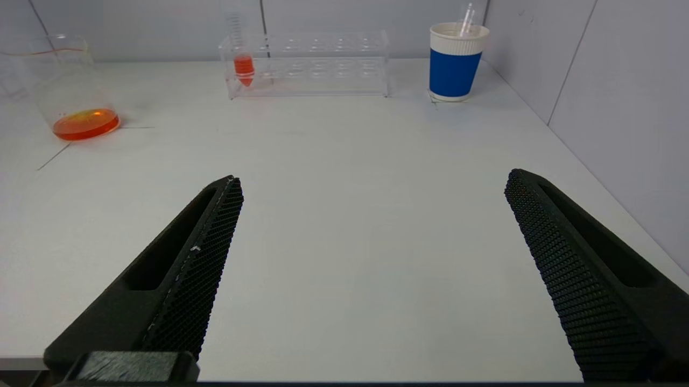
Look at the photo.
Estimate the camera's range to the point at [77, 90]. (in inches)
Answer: About 16 in
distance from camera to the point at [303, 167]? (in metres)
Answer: About 0.38 m
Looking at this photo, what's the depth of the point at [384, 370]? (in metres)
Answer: About 0.21 m
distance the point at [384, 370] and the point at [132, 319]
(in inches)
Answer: About 7 in
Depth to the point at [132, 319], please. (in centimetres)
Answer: About 7 cm
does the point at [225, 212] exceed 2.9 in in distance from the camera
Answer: Yes
